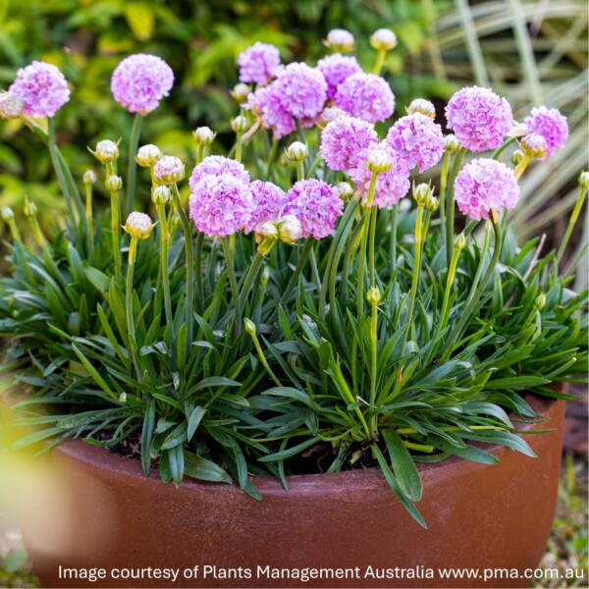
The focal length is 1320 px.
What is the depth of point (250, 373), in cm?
85.9
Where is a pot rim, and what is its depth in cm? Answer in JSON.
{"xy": [296, 479], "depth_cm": 83.2}
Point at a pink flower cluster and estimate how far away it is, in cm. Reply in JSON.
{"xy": [479, 118], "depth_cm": 79.6}
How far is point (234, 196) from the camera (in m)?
0.758
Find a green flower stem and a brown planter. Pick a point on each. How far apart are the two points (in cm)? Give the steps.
Green flower stem: at (188, 265), depth ≈ 82.6 cm
Brown planter: at (305, 521), depth ≈ 82.8 cm
Offset across the image ≈ 17.6 cm
Depth offset = 82.8 - 82.6 = 0.2 cm
Straight-line distance = √(offset across the image² + depth offset²) = √(17.6² + 0.2²) = 17.6 cm
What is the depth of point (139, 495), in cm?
84.6
